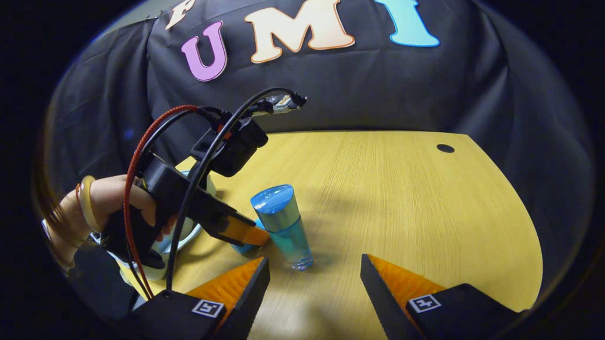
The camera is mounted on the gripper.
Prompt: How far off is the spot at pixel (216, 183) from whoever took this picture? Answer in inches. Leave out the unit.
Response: 19.5

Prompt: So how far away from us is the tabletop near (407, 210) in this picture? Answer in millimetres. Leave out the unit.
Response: 283

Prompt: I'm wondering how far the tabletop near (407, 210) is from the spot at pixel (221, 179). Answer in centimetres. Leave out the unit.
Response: 47.6

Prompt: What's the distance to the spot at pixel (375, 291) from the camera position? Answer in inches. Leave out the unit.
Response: 3.8

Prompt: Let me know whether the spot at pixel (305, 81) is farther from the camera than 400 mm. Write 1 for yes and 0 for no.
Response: 1

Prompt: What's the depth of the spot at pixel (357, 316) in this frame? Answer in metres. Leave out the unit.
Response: 0.147

